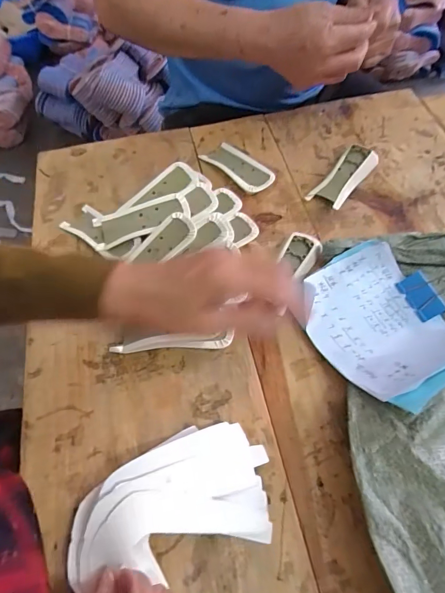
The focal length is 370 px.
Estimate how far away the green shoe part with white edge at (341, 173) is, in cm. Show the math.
Edge pixels: (357, 145), (308, 201)
Physical size ≈ 10.1 cm
Apparent size = √((357 - 308)² + (201 - 145)²) = 74 px
Depth = focal length · physical size / apparent size = 370 · 10.1 / 74 = 50.5 cm
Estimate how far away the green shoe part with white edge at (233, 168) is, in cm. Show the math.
Edge pixels: (198, 155), (275, 179)
Physical size ≈ 11.2 cm
Apparent size = √((275 - 198)² + (179 - 155)²) = 81 px
Depth = focal length · physical size / apparent size = 370 · 11.2 / 81 = 51.2 cm
